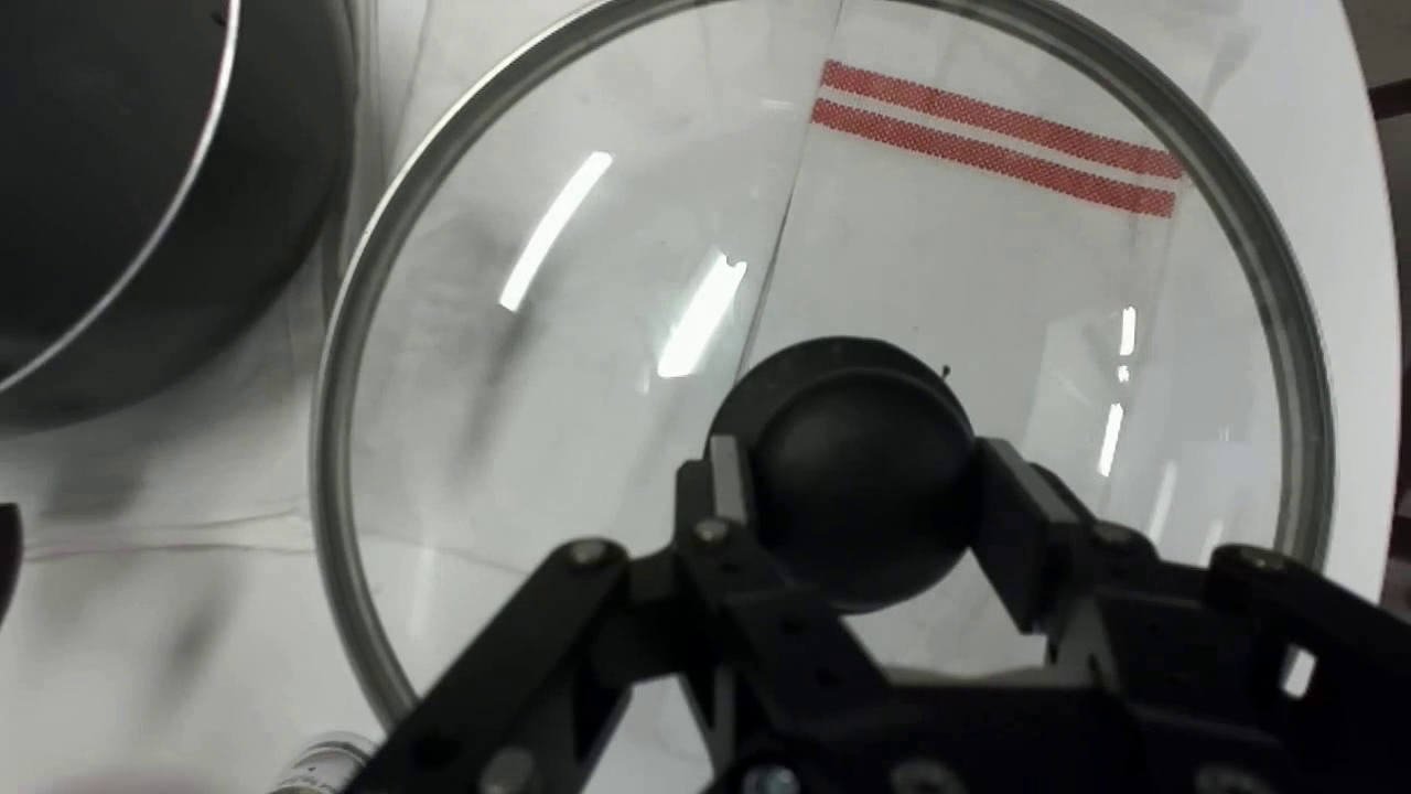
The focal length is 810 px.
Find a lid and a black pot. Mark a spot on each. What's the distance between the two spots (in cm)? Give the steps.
Lid: at (742, 178), depth ≈ 30.3 cm
Black pot: at (179, 97), depth ≈ 29.9 cm
Offset in the image plane ≈ 21.0 cm
Depth offset = 30.3 - 29.9 = 0.4 cm
Distance = sqrt(offset in the image plane^2 + depth offset^2) = sqrt(21.0^2 + 0.4^2) = 21.0 cm
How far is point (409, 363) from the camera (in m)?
0.30
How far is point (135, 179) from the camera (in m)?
0.30
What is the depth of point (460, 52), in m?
0.30
